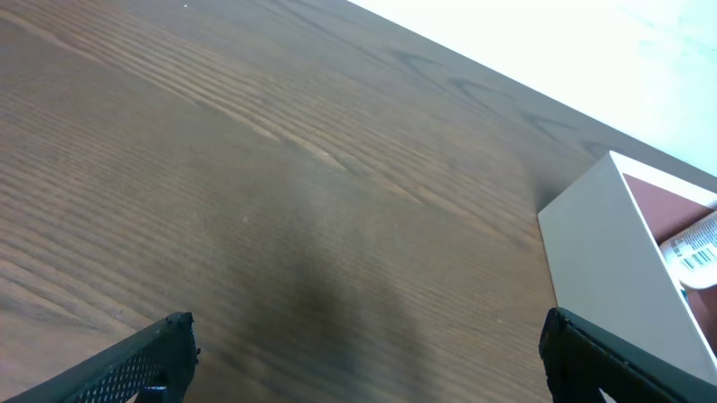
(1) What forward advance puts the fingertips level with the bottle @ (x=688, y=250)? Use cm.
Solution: 19.7
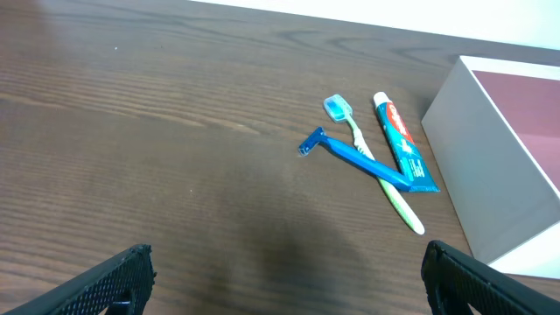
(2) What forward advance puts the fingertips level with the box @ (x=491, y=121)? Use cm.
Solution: 15.5
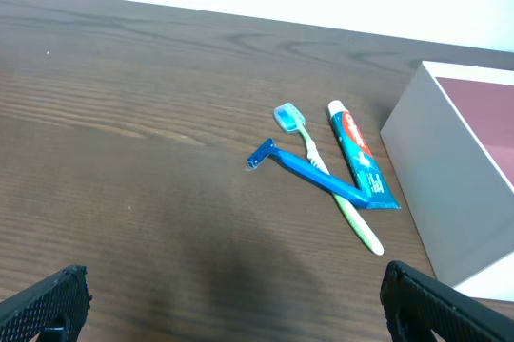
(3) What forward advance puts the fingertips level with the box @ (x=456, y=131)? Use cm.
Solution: 15.5
